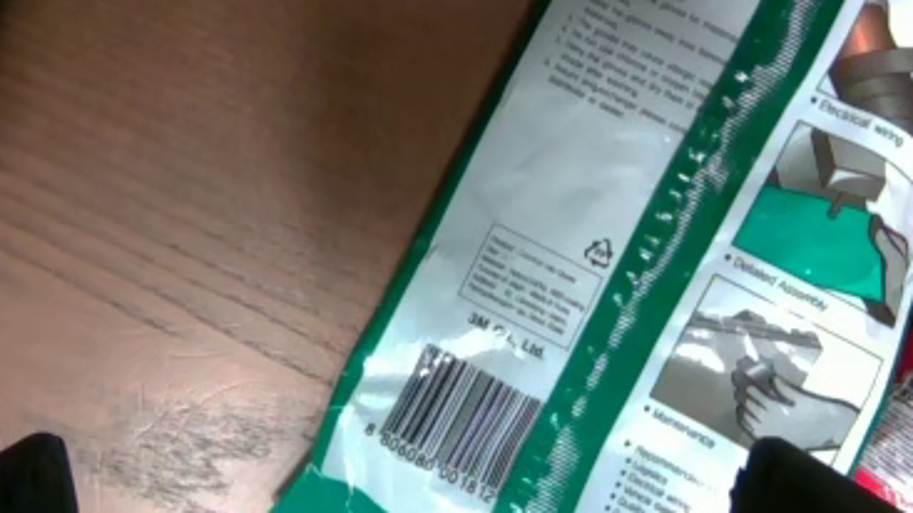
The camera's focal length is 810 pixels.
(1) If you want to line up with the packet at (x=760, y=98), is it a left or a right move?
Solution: right
